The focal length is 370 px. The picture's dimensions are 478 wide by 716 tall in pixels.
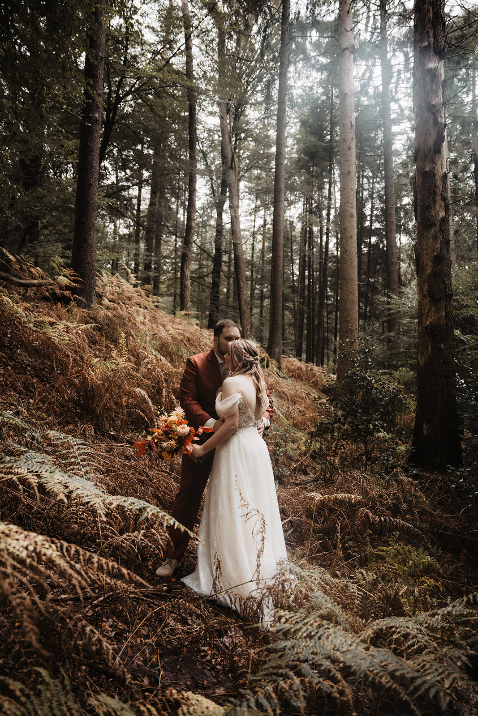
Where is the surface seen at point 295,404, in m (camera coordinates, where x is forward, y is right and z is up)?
(8.82, 1.37, -1.12)

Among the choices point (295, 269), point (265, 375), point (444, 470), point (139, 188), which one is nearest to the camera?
point (444, 470)

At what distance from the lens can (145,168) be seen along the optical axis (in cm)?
1288

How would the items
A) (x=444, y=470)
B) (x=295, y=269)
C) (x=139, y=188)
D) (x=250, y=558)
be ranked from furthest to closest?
(x=295, y=269) → (x=139, y=188) → (x=444, y=470) → (x=250, y=558)

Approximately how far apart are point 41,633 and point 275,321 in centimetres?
1044

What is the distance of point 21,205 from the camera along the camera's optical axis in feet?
27.5

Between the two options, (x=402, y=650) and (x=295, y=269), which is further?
(x=295, y=269)

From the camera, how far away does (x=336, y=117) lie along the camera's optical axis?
19906 mm

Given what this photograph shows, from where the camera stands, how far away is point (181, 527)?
190 cm

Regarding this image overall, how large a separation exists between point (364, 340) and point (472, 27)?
19.2 feet

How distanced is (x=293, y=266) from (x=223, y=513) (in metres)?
24.3

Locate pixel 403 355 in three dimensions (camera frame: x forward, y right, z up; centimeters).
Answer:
(1020, 460, 8)

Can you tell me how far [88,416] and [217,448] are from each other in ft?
8.16

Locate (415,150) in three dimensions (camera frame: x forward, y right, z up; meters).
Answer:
(5.10, 2.46, 2.90)

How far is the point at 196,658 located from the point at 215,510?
103cm

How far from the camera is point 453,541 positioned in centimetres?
369

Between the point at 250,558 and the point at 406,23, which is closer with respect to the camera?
the point at 250,558

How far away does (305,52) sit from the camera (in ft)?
37.7

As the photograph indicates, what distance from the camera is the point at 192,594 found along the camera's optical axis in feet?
9.34

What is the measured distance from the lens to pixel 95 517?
9.84 feet

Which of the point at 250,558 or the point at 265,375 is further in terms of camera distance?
the point at 265,375

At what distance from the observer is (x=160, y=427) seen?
302 centimetres

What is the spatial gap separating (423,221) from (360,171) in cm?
1812
